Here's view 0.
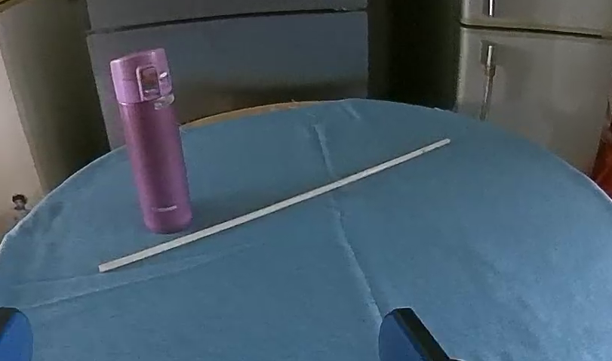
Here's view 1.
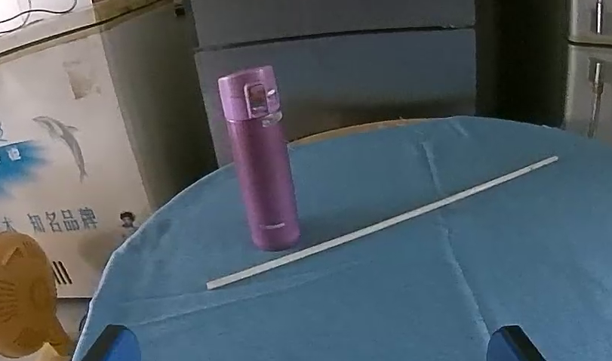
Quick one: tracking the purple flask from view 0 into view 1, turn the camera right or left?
right
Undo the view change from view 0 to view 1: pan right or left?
right
